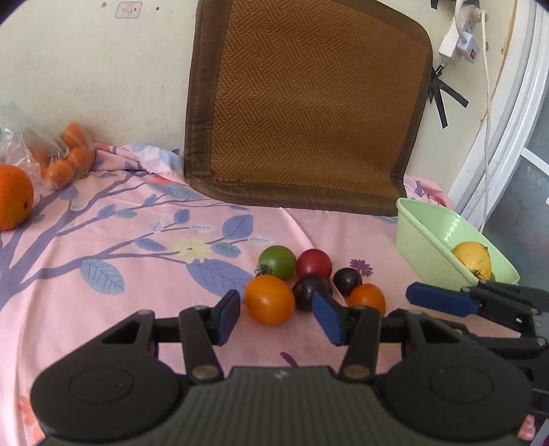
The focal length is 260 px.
A gripper closing on the yellow-orange tomato at (269, 299) needs an opening of about 2.9 centimetres.
Of the light green basket and the green tomato at (277, 260), the one farther from the camera is the light green basket.
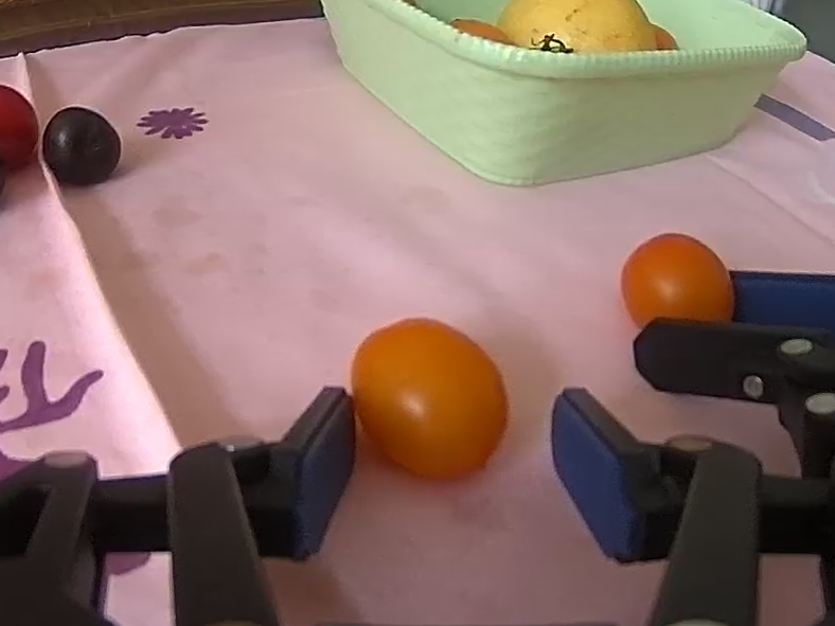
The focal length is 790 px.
Of the yellow fruit at (578, 10) and the yellow-orange tomato at (430, 401), the one farther from the camera is the yellow fruit.
